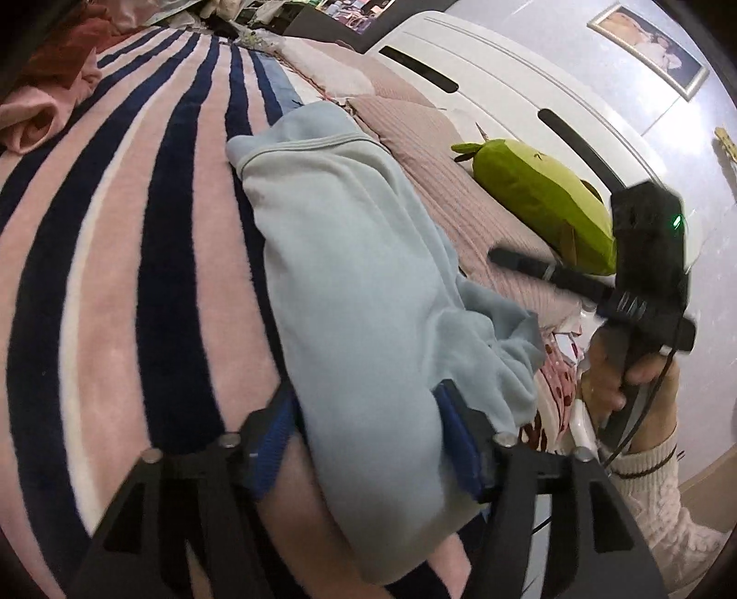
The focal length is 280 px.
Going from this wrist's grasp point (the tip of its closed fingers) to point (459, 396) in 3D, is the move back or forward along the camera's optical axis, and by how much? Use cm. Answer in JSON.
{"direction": "back", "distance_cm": 2.3}

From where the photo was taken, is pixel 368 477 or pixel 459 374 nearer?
pixel 368 477

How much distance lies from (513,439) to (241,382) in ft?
0.359

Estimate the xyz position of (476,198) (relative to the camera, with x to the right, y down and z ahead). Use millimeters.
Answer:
(168, -175, 388)

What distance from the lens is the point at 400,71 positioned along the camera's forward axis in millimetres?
829

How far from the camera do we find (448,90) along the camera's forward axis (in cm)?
72.9

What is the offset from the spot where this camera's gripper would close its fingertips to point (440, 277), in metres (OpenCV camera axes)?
(0.042, -0.055, 0.029)

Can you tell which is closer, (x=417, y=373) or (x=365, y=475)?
(x=365, y=475)

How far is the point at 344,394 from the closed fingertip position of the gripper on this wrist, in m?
0.028

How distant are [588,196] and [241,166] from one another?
0.562 m

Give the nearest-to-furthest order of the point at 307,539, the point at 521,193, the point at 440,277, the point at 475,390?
1. the point at 307,539
2. the point at 475,390
3. the point at 440,277
4. the point at 521,193

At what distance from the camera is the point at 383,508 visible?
0.088 m

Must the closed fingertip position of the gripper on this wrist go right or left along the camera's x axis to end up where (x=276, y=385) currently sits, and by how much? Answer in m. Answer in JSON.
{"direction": "left", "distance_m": 0.042}

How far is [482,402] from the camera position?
0.120 meters

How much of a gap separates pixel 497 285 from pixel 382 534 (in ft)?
0.989

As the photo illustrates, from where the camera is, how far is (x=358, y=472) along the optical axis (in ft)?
0.307

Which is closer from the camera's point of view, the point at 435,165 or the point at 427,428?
the point at 427,428

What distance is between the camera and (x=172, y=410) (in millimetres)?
85

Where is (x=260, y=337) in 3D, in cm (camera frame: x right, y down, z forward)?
(-5.3, 1.2, 13.1)

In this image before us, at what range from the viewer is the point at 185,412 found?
0.088 metres

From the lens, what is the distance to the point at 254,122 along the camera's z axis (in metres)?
0.273

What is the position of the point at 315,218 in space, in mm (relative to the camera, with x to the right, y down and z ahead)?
(-26, -47, 135)

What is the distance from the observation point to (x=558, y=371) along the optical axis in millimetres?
393

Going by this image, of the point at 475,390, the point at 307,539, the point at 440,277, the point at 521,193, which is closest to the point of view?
the point at 307,539

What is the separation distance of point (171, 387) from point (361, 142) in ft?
0.594

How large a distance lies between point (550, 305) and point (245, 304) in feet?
1.200

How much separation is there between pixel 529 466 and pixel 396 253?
0.387ft
